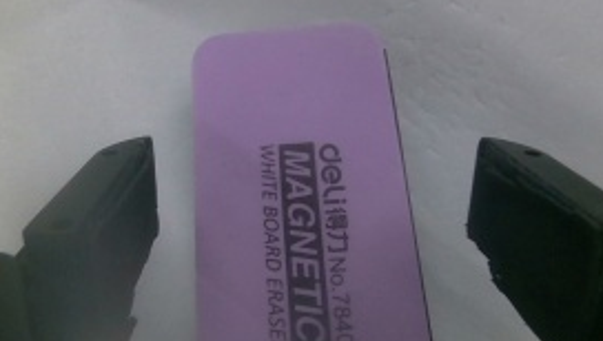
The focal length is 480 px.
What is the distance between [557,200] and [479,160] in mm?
20

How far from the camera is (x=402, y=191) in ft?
0.37

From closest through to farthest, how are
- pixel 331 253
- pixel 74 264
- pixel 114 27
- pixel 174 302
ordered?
pixel 74 264
pixel 331 253
pixel 174 302
pixel 114 27

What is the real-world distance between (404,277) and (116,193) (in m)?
0.06

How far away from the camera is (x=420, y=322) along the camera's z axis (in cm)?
10.5

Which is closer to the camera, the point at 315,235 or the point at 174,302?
the point at 315,235

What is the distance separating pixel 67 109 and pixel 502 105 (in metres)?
0.14

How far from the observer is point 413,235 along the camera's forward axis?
4.30 inches

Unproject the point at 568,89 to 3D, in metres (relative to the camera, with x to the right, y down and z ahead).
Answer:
(0.082, -0.025, 0.152)

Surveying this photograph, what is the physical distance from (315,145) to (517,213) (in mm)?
46

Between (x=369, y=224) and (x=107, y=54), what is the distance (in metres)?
0.10

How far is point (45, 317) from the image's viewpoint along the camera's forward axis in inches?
2.66

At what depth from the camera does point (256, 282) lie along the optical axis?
10.6cm

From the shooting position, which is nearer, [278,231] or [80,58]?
[278,231]

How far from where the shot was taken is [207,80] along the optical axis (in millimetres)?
118

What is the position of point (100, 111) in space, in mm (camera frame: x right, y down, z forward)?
(-63, -18, 145)

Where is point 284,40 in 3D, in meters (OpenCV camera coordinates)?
(-0.004, -0.033, 0.121)

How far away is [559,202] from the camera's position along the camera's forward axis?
77 mm

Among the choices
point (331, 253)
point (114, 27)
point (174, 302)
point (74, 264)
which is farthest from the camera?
point (114, 27)

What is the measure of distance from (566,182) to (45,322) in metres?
0.08

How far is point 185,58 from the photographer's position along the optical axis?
15.1 centimetres

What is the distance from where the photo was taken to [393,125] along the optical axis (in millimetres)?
116
